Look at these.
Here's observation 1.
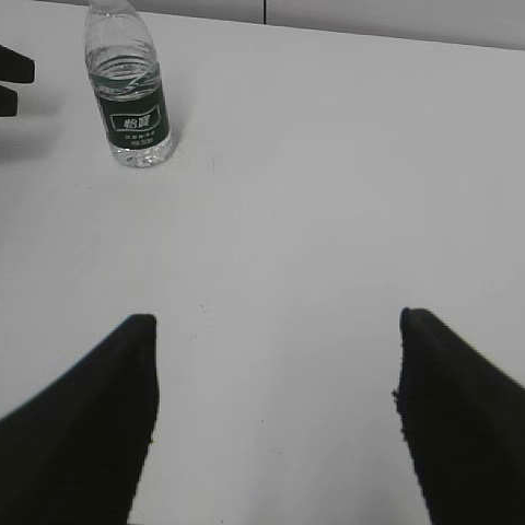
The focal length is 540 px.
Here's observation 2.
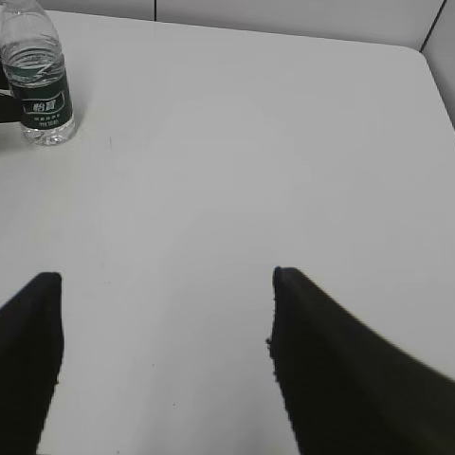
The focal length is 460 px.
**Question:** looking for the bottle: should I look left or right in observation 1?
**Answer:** Left.

